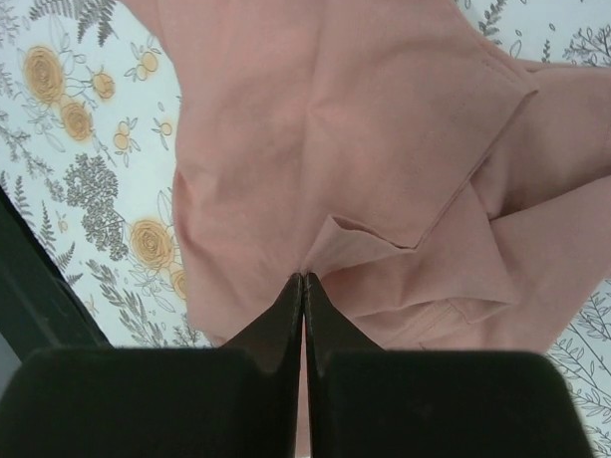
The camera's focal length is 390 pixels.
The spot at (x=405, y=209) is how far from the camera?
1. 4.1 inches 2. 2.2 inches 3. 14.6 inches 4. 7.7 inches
4

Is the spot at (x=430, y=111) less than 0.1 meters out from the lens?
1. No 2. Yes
1

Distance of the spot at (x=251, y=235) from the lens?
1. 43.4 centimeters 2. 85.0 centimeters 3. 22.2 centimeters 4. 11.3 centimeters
3

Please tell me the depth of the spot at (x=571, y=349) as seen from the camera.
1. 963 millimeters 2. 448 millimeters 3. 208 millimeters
3

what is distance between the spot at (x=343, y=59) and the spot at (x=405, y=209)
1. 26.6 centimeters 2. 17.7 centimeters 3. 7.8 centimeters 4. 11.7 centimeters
3

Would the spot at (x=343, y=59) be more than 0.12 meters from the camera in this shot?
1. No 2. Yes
2

